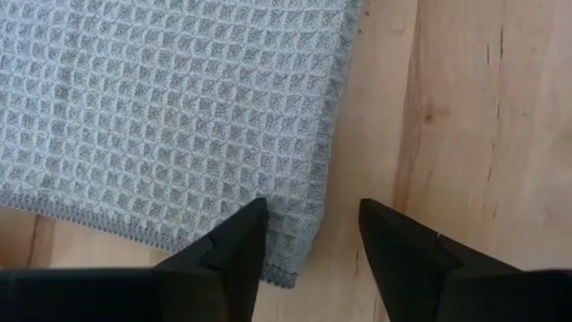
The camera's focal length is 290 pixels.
camera depth of the point at (387,283):
8.4 cm.
the point at (194,149) camera depth:
11.0 cm.
depth to the point at (332,51):
10.1 cm.
the point at (30,60) distance to camera:
11.7 cm.
